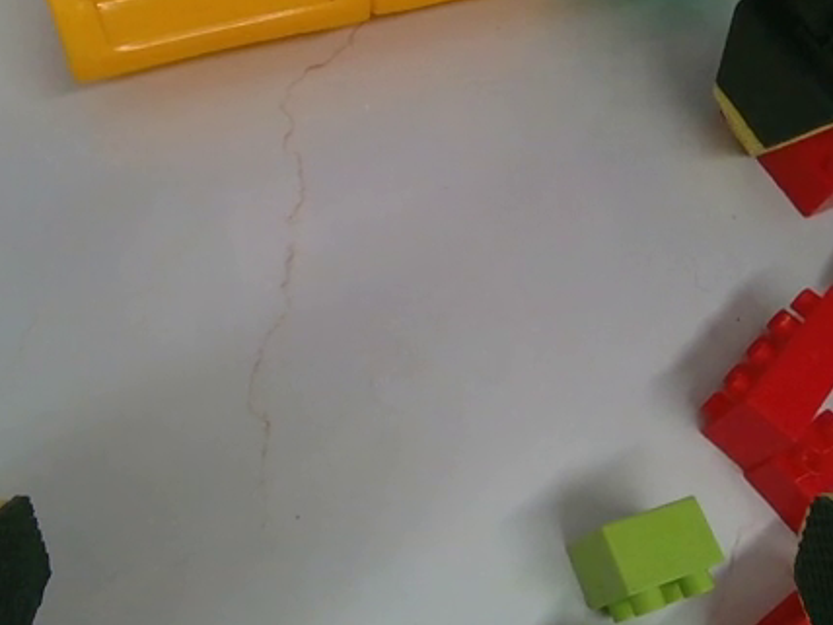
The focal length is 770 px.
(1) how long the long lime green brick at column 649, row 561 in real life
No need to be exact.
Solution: approximately 4 cm
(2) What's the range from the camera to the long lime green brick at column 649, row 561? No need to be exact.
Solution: approximately 21 cm
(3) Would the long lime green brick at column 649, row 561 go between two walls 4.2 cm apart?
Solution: yep
